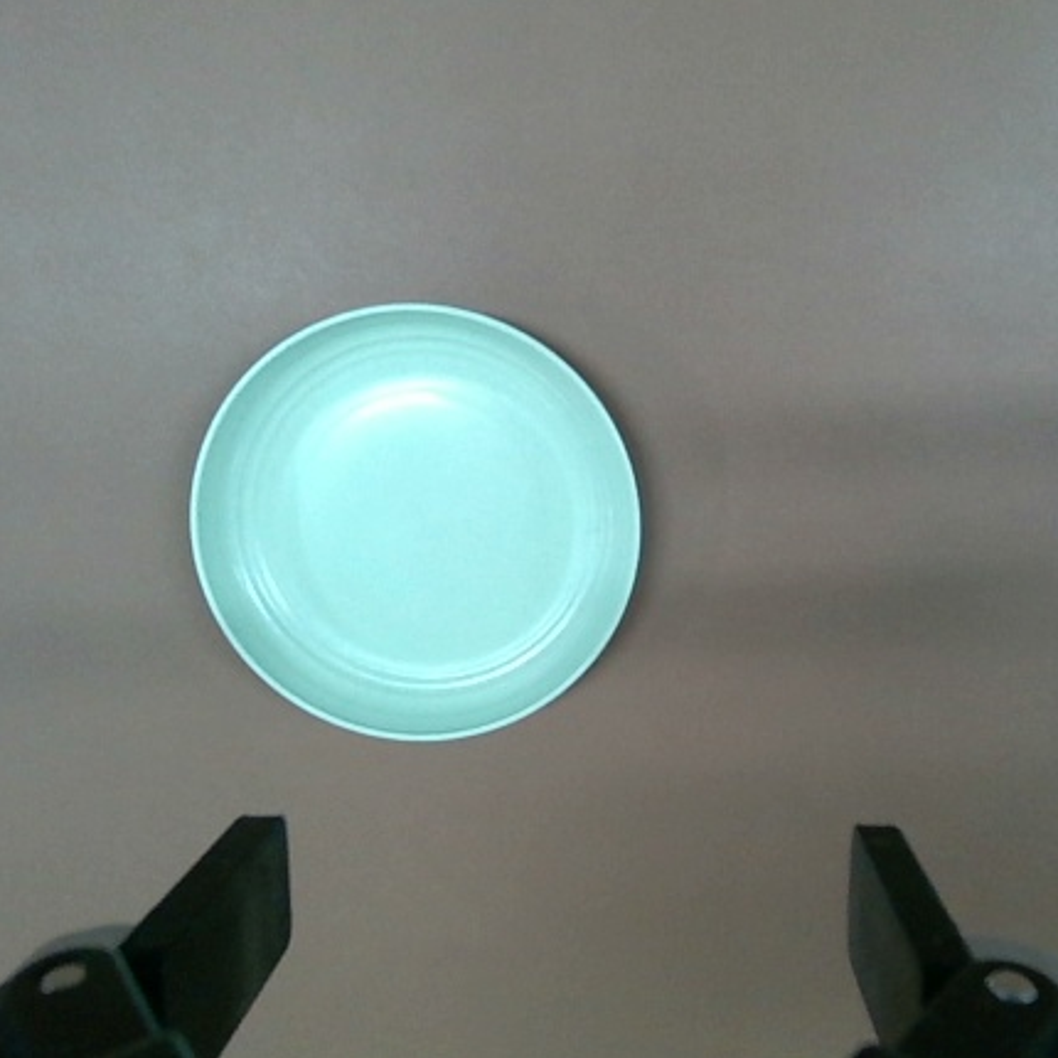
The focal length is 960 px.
Measured side to side, is the blue plate larger than 8 centimetres? Answer yes or no.
Yes.
Let me know the depth of the blue plate. (Unit: centimetres)
44.7
